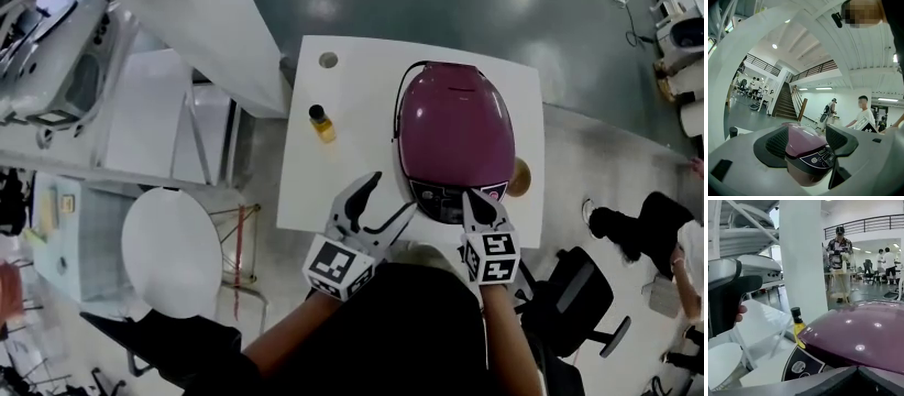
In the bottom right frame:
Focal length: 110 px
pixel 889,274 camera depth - 4.1 meters
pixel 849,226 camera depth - 6.3 meters
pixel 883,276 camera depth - 4.4 meters
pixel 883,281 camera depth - 4.5 meters
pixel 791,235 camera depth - 0.8 meters
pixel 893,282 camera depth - 4.0 meters
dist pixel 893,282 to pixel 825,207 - 6.8 meters
